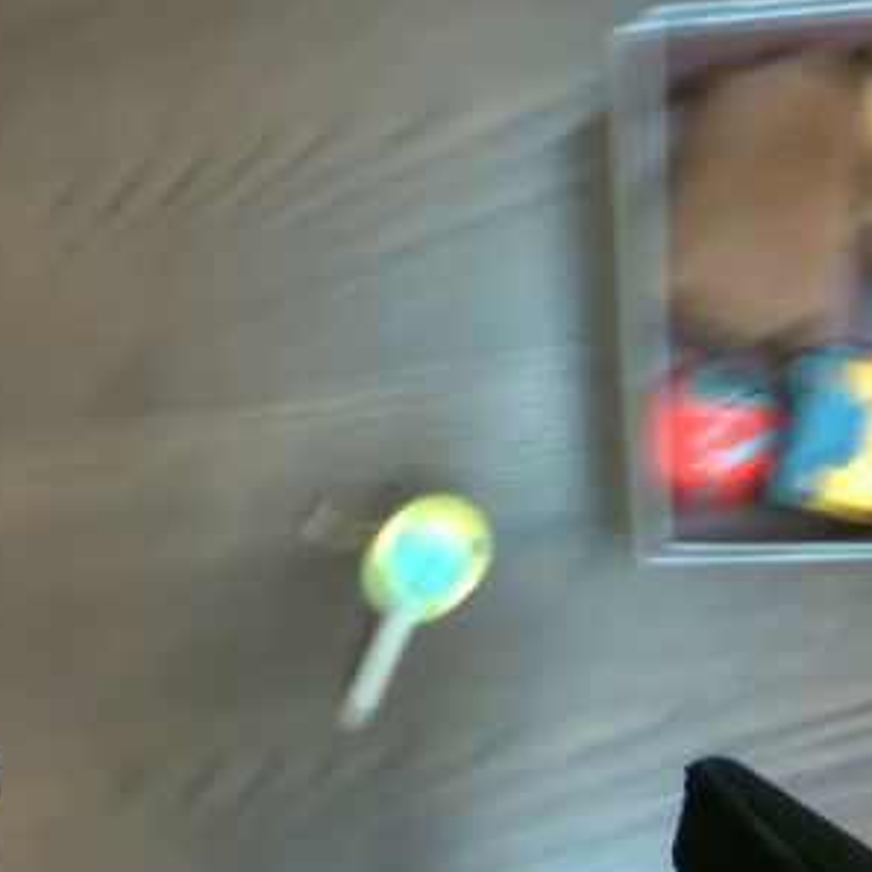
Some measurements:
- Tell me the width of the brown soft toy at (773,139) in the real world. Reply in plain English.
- The real-world width of the brown soft toy at (773,139) is close to 6.4 cm.
